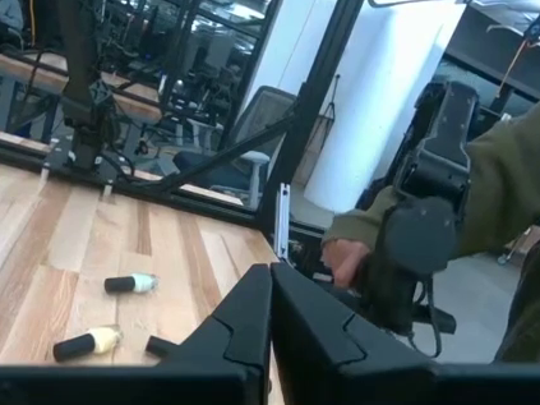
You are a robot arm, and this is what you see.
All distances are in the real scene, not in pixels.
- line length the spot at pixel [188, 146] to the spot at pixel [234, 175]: 61cm
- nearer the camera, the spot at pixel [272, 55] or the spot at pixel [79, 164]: The spot at pixel [79, 164]
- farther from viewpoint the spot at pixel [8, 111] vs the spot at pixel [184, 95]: The spot at pixel [184, 95]
